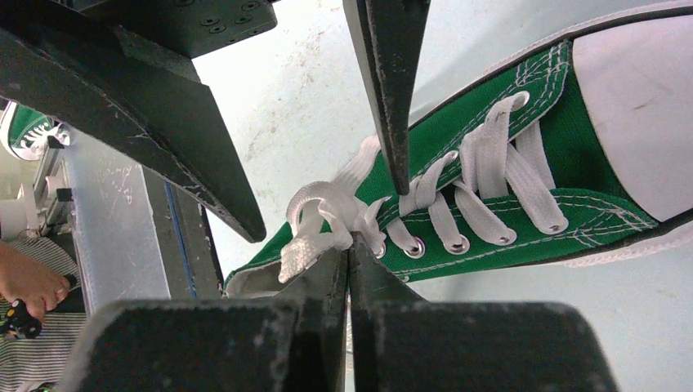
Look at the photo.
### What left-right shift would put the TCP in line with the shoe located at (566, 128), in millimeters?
Right 77mm

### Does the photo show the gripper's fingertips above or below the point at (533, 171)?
Below

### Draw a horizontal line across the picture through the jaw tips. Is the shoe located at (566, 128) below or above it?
Above

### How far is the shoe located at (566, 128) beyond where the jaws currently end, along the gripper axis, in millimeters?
15mm

